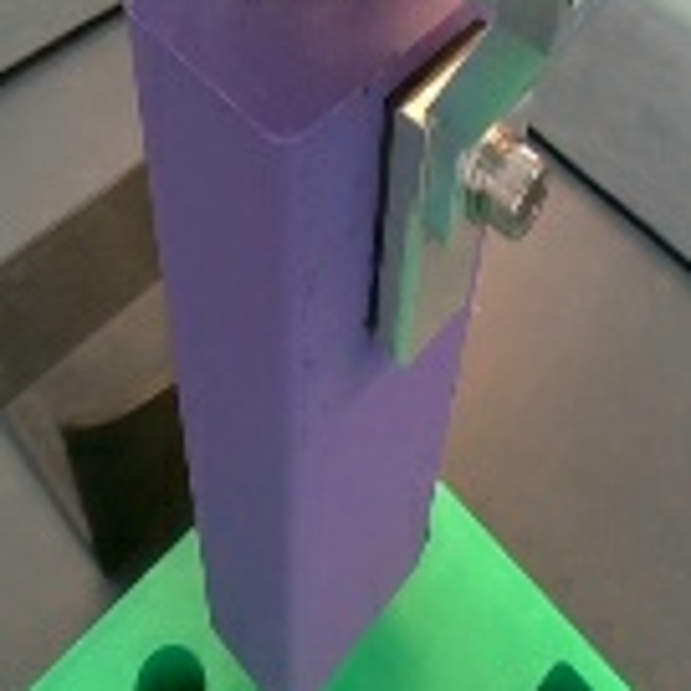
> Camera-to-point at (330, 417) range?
Around 15.2 cm
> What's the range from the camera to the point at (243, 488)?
Around 16.8 cm
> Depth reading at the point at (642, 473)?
Around 34.7 cm
